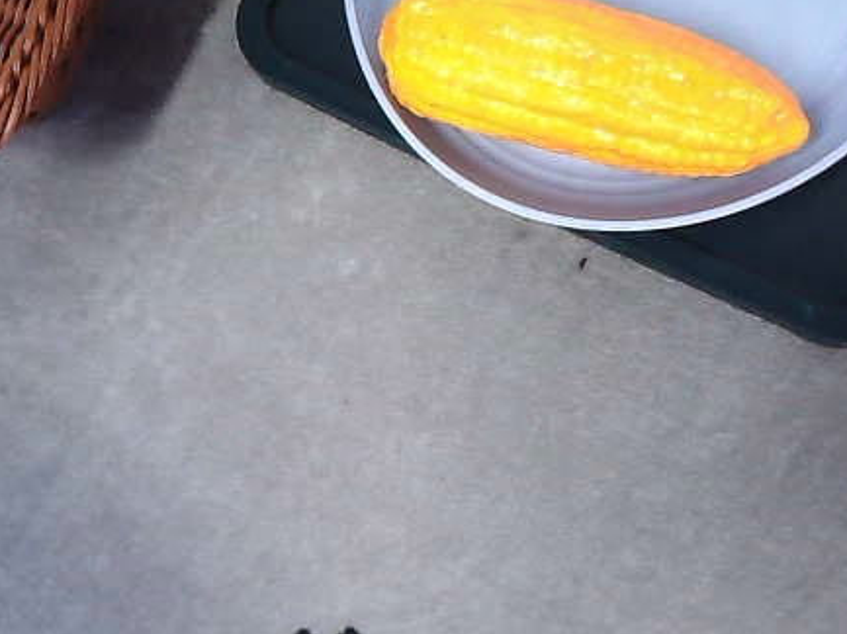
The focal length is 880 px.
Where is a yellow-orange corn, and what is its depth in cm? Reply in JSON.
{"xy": [495, 55], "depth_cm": 28.4}
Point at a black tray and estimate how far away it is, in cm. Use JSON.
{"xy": [830, 261], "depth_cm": 29.7}
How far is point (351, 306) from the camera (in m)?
0.339
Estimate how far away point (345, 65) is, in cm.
34.0
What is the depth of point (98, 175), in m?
0.368
